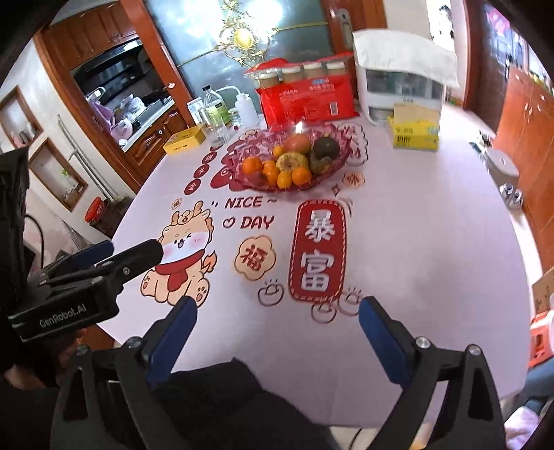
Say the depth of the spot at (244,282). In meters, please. Approx. 0.368 meters
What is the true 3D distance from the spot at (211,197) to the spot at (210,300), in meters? Approx. 0.273 meters
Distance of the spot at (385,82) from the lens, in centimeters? Approx. 39.4 centimeters
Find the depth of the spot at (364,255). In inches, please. Approx. 13.3 inches
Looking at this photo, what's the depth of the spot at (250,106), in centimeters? Approx. 63.0 centimeters
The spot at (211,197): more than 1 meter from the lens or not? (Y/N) N
